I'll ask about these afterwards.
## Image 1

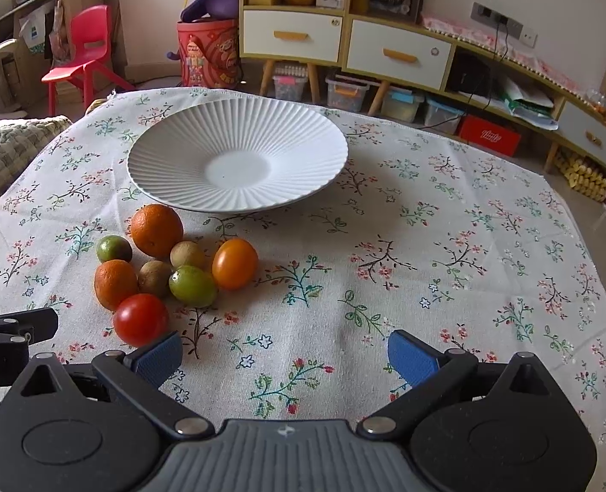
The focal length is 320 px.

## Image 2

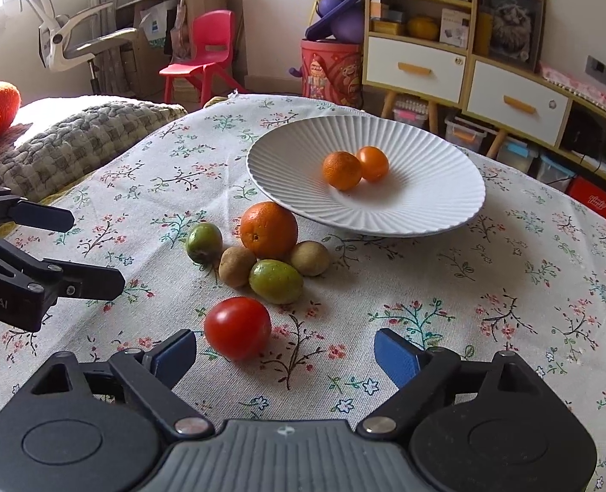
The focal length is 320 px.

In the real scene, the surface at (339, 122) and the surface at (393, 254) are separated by 18.1 cm, point to point.
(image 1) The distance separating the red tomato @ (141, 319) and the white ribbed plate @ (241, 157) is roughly 21.0 cm.
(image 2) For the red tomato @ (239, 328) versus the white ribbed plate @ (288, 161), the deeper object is the white ribbed plate.
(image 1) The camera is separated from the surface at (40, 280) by 20.3 cm.
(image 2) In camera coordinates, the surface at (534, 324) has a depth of 18.6 cm.
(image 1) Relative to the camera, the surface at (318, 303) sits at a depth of 21.9 cm.
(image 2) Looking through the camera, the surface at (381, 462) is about 4.4 cm away.
